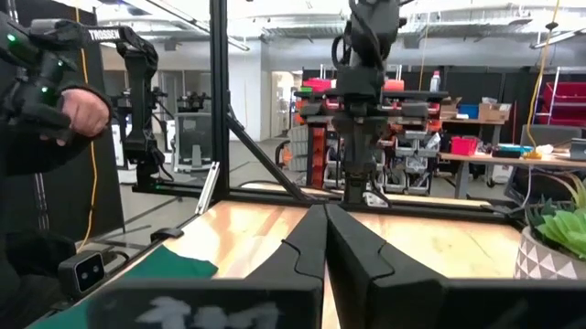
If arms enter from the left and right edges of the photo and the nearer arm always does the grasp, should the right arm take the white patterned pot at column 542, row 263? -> yes
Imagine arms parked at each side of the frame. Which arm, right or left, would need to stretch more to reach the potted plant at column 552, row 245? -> left
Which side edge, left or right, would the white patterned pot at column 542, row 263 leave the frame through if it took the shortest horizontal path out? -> right
